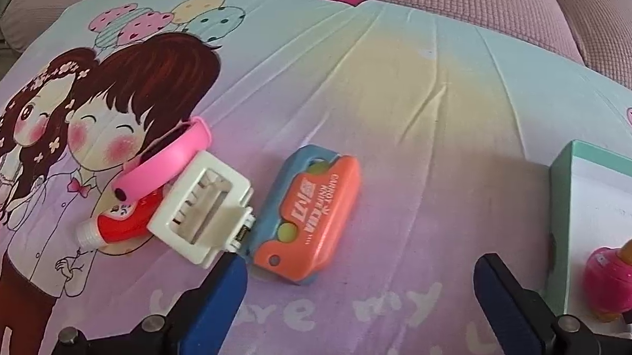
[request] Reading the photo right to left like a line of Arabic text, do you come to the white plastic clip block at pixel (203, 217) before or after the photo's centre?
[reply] after
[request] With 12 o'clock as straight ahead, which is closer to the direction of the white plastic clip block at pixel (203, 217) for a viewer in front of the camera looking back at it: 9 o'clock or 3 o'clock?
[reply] 3 o'clock
